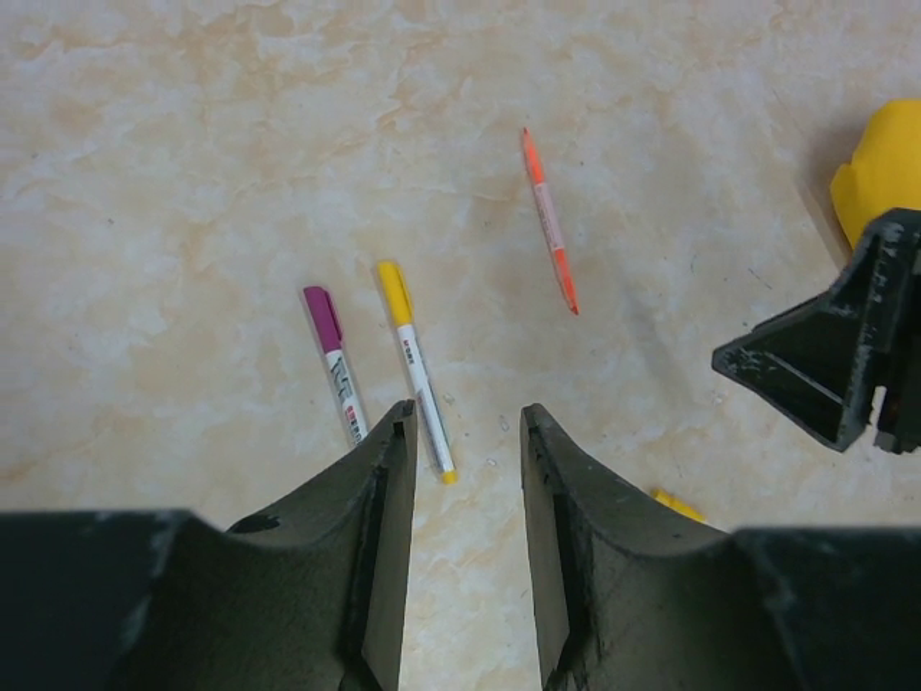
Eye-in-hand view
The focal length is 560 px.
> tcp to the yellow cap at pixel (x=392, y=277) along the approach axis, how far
approximately 0.176 metres
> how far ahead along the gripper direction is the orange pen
approximately 0.248 metres
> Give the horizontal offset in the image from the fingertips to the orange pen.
0.047 metres to the right
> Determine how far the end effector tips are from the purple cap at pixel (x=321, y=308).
approximately 0.212 metres
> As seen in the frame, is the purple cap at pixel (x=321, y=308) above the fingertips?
yes
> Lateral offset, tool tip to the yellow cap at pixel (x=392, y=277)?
0.050 metres to the left
